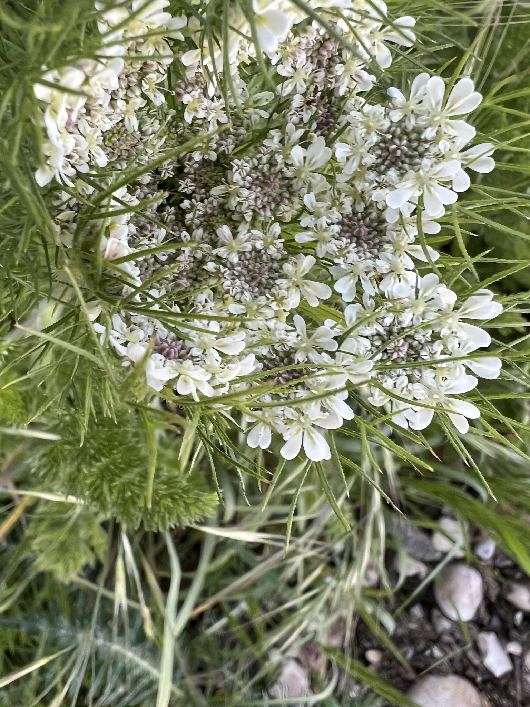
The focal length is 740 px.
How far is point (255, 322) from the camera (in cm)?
12.2
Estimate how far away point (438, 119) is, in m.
0.114
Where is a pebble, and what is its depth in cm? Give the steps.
Pixel: (459, 591)
Opposite edges: (458, 563), (462, 620)
Span in the image = sqrt((462 - 458)^2 + (620 - 563)^2) = 57 px
True span: about 1.8 cm
Depth = focal length * true span / span in the image = 740 * 1.8 / 57 = 23.4 cm
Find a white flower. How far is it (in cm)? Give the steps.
Pixel: (445, 403)
Opposite edges: (406, 418), (478, 381)
Span in the image = sqrt((478 - 406)^2 + (418 - 381)^2) = 81 px
True span: about 1.3 cm
Depth = focal length * true span / span in the image = 740 * 1.3 / 81 = 11.9 cm
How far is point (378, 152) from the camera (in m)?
0.115
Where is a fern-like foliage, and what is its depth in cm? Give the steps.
Pixel: (122, 473)
Opposite edges: (39, 443), (213, 510)
Span in the image = sqrt((213 - 39)^2 + (510 - 443)^2) = 186 px
True span: about 4.2 cm
Depth = focal length * true span / span in the image = 740 * 4.2 / 186 = 16.7 cm
